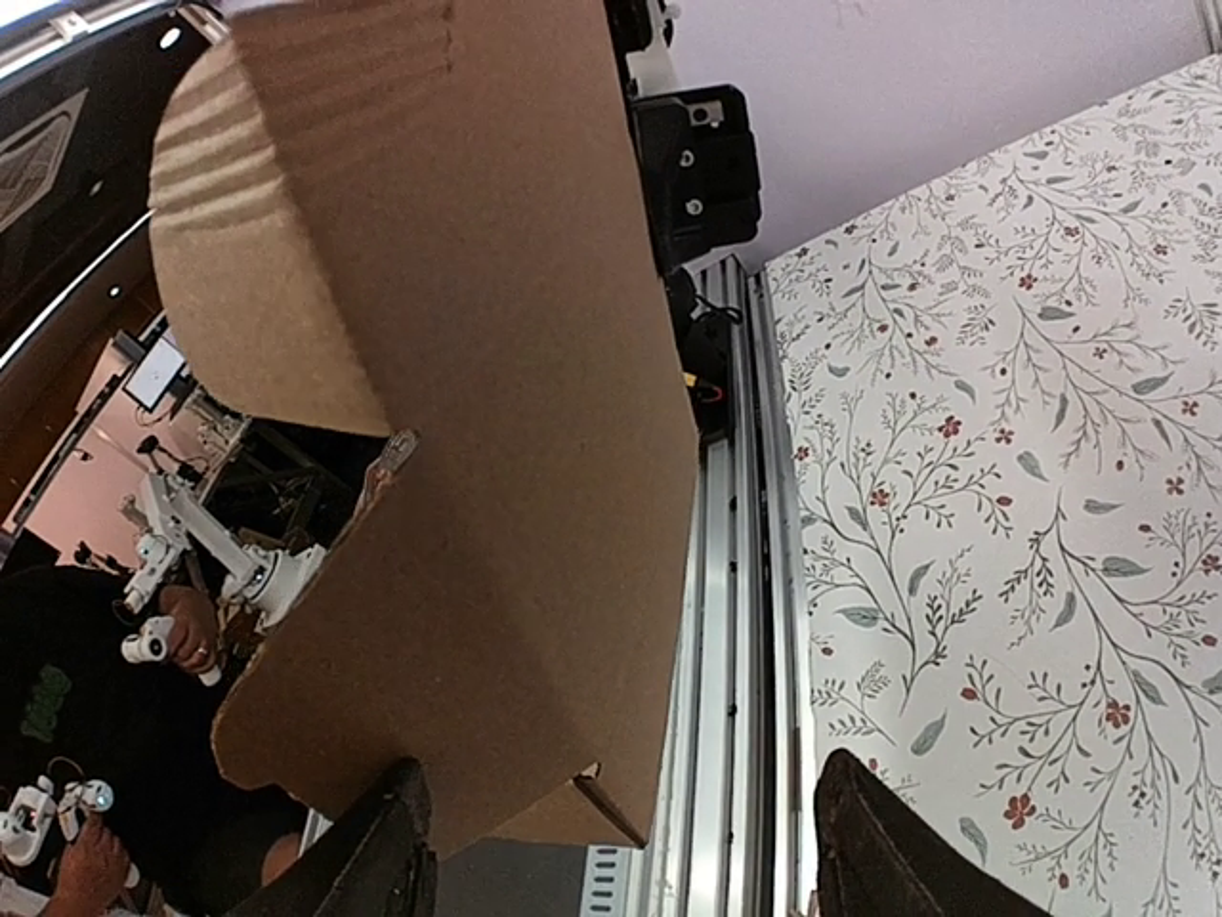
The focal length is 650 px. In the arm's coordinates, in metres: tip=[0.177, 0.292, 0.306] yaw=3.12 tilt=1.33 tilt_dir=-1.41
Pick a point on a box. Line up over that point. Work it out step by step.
Box: pixel (401, 234)
Going straight down, the gripper lands at: (964, 893)
Gap right in the picture ≈ 0.023 m (measured in the arm's xy plane; from this camera angle, the point appears left of the landing spot)
Gap up in the picture ≈ 0.039 m
Picture right, in the arm's axes = (cos(yaw), sin(yaw)) = (cos(3.12), sin(3.12)) = (-1.000, 0.022)
Picture up, in the arm's axes = (-sin(yaw), cos(yaw)) = (-0.022, -1.000)
Move = gap right * picture right + gap up * picture up = 0.023 * (-1.000, 0.022) + 0.039 * (-0.022, -1.000) = (-0.024, -0.038) m
Goal = tip + move = (0.177, 0.292) + (-0.024, -0.038) = (0.153, 0.254) m
Distance to move = sqrt((-0.024)^2 + (-0.038)^2) = 0.045 m
Already lined up (within 0.02 m)? 0.045 >= 0.02, so no
